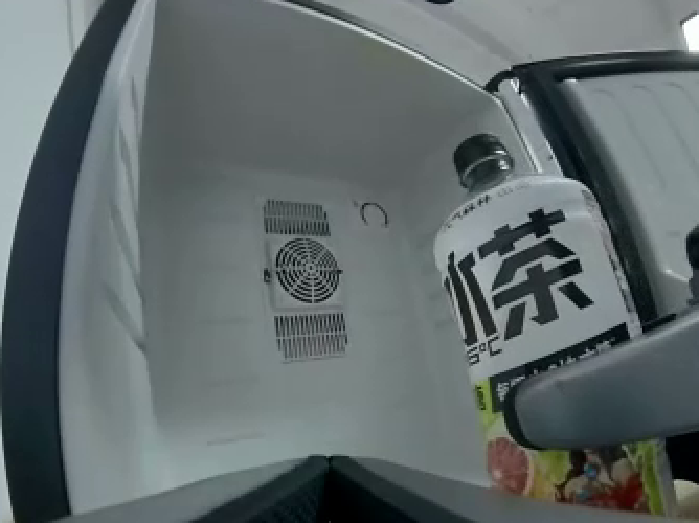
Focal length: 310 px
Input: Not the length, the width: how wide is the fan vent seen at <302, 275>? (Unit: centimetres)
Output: About 8.1 centimetres across.
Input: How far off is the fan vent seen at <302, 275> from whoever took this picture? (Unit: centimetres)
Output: About 36.3 centimetres.
